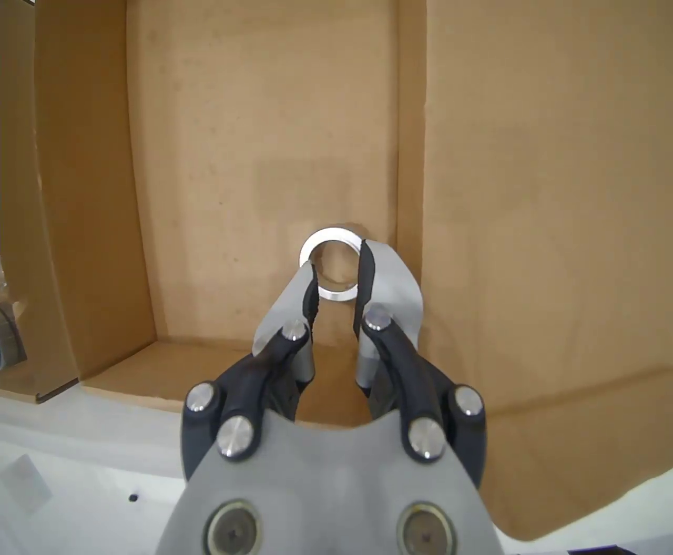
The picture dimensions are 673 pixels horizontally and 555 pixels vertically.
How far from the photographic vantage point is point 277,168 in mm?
173

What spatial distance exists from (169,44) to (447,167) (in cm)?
21.7

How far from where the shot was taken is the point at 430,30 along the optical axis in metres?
0.090

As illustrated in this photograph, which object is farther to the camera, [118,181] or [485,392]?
[118,181]

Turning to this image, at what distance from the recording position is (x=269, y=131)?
0.554 ft

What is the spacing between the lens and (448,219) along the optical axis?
4.03 inches

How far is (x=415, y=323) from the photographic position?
91mm

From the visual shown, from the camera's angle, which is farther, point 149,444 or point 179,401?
point 149,444

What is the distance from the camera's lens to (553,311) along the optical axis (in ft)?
0.365

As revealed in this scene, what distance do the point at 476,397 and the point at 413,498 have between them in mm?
33

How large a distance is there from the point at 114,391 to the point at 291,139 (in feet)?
0.647

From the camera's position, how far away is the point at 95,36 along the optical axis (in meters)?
0.151

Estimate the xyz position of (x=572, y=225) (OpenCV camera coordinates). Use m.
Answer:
(0.106, -0.019, 0.107)

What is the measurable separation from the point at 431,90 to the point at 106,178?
0.214 metres

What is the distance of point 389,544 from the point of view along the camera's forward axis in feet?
0.137

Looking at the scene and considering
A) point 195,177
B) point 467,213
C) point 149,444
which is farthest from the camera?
point 149,444

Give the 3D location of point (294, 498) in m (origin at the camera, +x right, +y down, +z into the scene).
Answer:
(-0.008, 0.046, 0.048)
